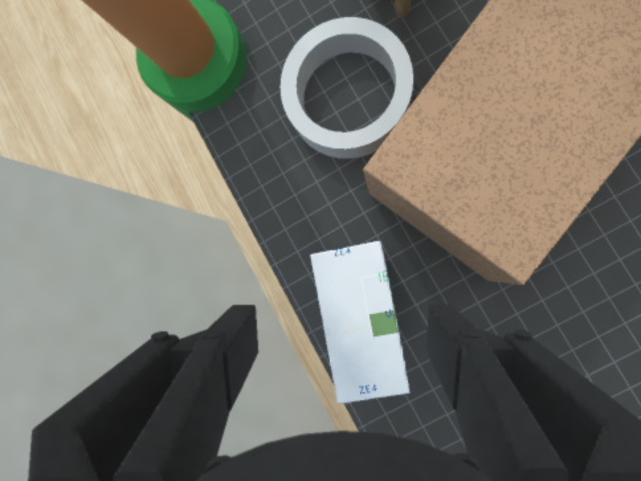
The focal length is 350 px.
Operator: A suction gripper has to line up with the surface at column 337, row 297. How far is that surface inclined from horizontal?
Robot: Approximately 0 degrees.
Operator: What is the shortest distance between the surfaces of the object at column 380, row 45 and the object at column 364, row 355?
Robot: Approximately 78 mm.
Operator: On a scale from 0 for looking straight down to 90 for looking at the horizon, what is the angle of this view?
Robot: Approximately 12 degrees.
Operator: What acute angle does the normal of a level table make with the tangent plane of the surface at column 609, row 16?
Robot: Approximately 90 degrees.
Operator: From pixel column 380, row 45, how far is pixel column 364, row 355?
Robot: Approximately 226 mm.
